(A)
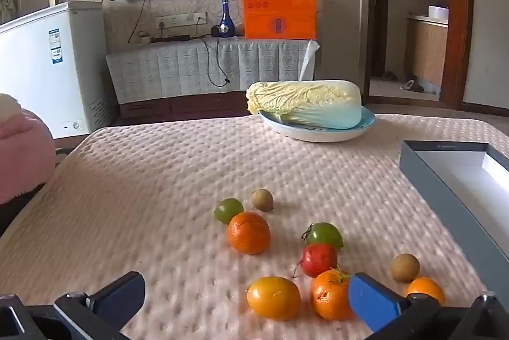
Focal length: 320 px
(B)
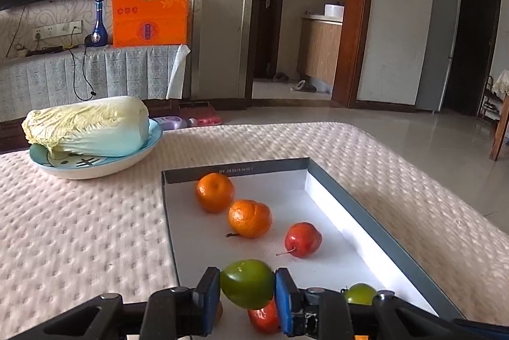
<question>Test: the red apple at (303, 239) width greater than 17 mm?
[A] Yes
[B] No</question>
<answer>A</answer>
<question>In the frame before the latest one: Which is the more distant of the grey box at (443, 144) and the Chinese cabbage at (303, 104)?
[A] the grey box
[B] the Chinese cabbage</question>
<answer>B</answer>
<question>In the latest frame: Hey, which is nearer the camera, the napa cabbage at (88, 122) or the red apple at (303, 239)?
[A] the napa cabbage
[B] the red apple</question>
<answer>B</answer>
